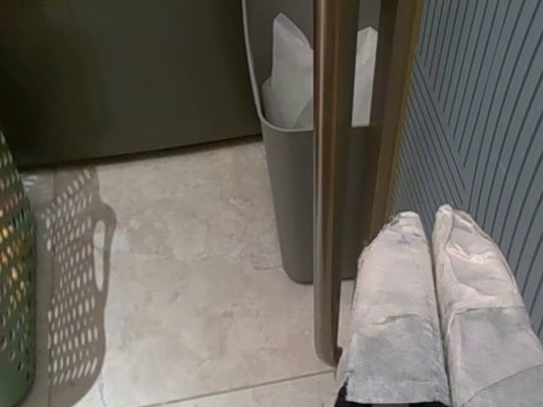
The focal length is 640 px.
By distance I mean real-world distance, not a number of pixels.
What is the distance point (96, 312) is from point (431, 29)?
60.2cm

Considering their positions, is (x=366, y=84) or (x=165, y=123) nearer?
(x=366, y=84)

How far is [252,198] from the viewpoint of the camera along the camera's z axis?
939mm

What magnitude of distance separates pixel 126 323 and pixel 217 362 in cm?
12.7

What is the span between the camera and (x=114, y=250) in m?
0.896

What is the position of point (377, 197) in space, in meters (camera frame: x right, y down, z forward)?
(0.084, -0.005, 0.505)

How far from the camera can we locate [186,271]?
0.869m

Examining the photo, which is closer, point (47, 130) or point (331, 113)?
point (331, 113)

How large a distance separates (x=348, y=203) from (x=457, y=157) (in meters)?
0.136

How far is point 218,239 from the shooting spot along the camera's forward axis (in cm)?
89.8

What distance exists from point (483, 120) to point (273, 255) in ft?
1.854

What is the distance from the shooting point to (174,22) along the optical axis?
815mm

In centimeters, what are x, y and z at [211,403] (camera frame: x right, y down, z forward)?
(-6.9, 23.4, 75.6)

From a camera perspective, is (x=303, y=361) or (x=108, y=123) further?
(x=108, y=123)

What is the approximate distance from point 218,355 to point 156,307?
10.5 centimetres

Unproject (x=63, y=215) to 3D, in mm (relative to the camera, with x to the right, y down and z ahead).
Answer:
(-279, 19, 936)

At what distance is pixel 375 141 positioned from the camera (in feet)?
1.499

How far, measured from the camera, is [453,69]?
36.5 cm

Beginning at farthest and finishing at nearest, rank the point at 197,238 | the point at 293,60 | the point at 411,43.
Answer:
1. the point at 197,238
2. the point at 293,60
3. the point at 411,43

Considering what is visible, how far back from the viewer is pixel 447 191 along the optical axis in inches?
15.92

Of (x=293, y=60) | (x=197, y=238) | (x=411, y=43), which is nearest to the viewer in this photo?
(x=411, y=43)

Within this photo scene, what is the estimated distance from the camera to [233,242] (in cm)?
89.3

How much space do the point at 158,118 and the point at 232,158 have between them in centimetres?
12.2
